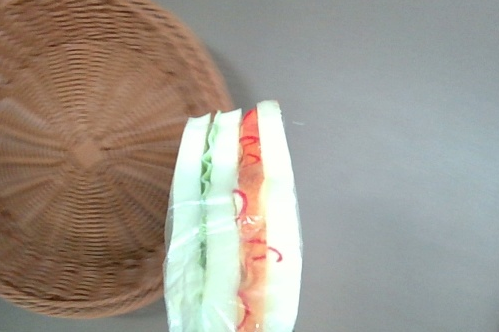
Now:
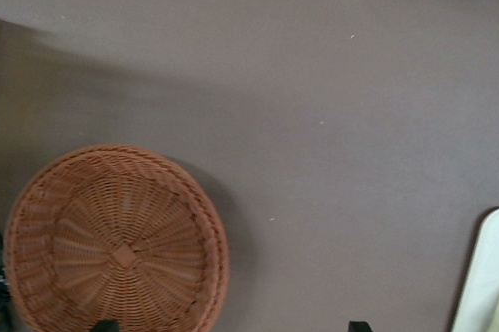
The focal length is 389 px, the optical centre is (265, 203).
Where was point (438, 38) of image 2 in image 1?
out of view
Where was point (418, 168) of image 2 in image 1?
out of view
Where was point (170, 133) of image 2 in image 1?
out of view
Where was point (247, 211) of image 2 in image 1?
hidden
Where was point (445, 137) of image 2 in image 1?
out of view
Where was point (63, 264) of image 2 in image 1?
[1, 162]
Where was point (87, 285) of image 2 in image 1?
[33, 194]
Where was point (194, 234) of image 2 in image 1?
hidden
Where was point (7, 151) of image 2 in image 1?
out of view
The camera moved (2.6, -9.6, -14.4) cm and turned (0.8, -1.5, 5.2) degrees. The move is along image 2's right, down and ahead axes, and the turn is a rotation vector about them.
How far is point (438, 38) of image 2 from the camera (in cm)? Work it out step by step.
Same point in image 1: out of view, so can't triangulate
Depth ≈ 48.1 cm
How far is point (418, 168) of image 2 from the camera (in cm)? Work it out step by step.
Same point in image 1: out of view, so can't triangulate
Depth ≈ 49.5 cm
